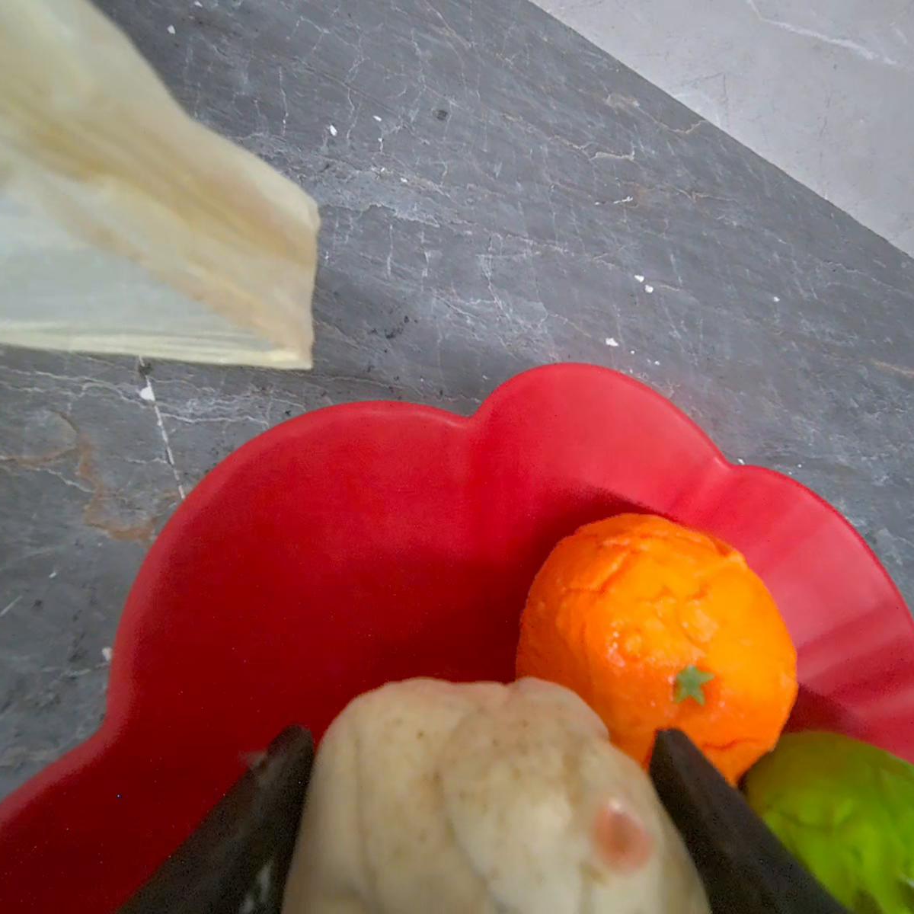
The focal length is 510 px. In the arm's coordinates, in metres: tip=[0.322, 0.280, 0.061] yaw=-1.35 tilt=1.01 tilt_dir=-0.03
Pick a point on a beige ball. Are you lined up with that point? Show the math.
Beige ball: at (466, 797)
Spot straight below the gripper: (481, 749)
Gap right in the image: about -0.012 m
Gap up in the image: about -0.005 m
Image right, in the arm's axes = (cos(yaw), sin(yaw)) = (cos(-1.35), sin(-1.35)) = (0.219, -0.976)
Image up, in the arm's axes = (-sin(yaw), cos(yaw)) = (0.976, 0.219)
Move = gap right * image right + gap up * image up = -0.012 * (0.219, -0.976) + (-0.005) * (0.976, 0.219) = (-0.008, 0.011) m
New position = tip + move = (0.322, 0.280) + (-0.008, 0.011) = (0.314, 0.291) m
Distance to move = sqrt((-0.008)^2 + 0.011^2) = 0.014 m
Lined up (within 0.02 m)? 0.014 < 0.02, so yes
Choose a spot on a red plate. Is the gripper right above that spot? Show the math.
Red plate: at (378, 516)
Spot straight below the gripper: (481, 749)
Gap right in the image: about -0.020 m
Gap up in the image: about 0.048 m
Image right, in the arm's axes = (cos(yaw), sin(yaw)) = (cos(-1.35), sin(-1.35)) = (0.219, -0.976)
Image up, in the arm's axes = (-sin(yaw), cos(yaw)) = (0.976, 0.219)
Move = gap right * image right + gap up * image up = -0.020 * (0.219, -0.976) + 0.048 * (0.976, 0.219) = (0.042, 0.030) m
New position = tip + move = (0.322, 0.280) + (0.042, 0.030) = (0.364, 0.310) m
Distance to move = sqrt(0.042^2 + 0.030^2) = 0.052 m
Lined up (within 0.02 m)? 0.052 >= 0.02, so no
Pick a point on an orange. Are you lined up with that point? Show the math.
Orange: at (649, 626)
Spot straight below the gripper: (481, 749)
Gap right in the image: about 0.039 m
Gap up in the image: about 0.022 m
Image right, in the arm's axes = (cos(yaw), sin(yaw)) = (cos(-1.35), sin(-1.35)) = (0.219, -0.976)
Image up, in the arm's axes = (-sin(yaw), cos(yaw)) = (0.976, 0.219)
Move = gap right * image right + gap up * image up = 0.039 * (0.219, -0.976) + 0.022 * (0.976, 0.219) = (0.030, -0.033) m
New position = tip + move = (0.322, 0.280) + (0.030, -0.033) = (0.352, 0.247) m
Distance to move = sqrt(0.030^2 + (-0.033)^2) = 0.045 m
Lined up (within 0.02 m)? 0.045 >= 0.02, so no
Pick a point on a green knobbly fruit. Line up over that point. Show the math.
Green knobbly fruit: at (877, 824)
Spot straight below the gripper: (481, 749)
Gap right in the image: about 0.079 m
Gap up in the image: about -0.013 m
Image right, in the arm's axes = (cos(yaw), sin(yaw)) = (cos(-1.35), sin(-1.35)) = (0.219, -0.976)
Image up, in the arm's axes = (-sin(yaw), cos(yaw)) = (0.976, 0.219)
Move = gap right * image right + gap up * image up = 0.079 * (0.219, -0.976) + (-0.013) * (0.976, 0.219) = (0.005, -0.080) m
New position = tip + move = (0.322, 0.280) + (0.005, -0.080) = (0.327, 0.200) m
Distance to move = sqrt(0.005^2 + (-0.080)^2) = 0.080 m
Lined up before moving (within 0.02 m)? 0.080 >= 0.02, so no
